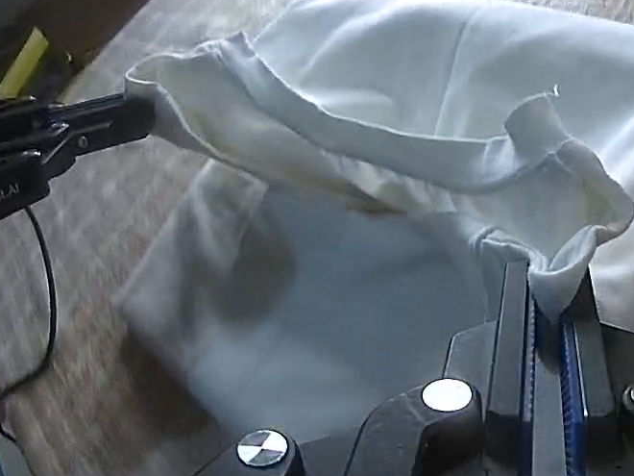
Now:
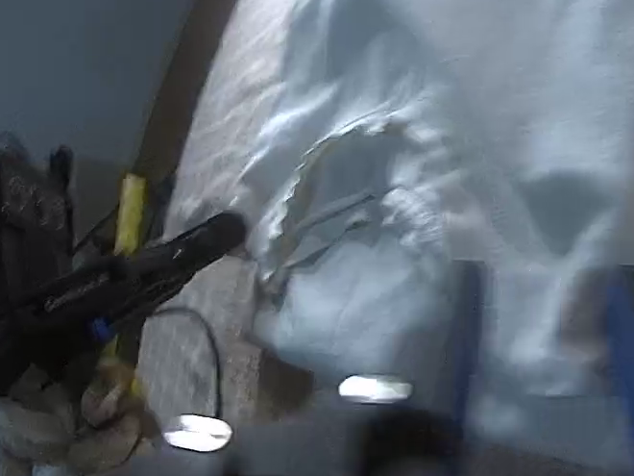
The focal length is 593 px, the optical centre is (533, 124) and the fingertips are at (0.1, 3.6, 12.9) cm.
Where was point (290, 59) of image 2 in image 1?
[266, 41]
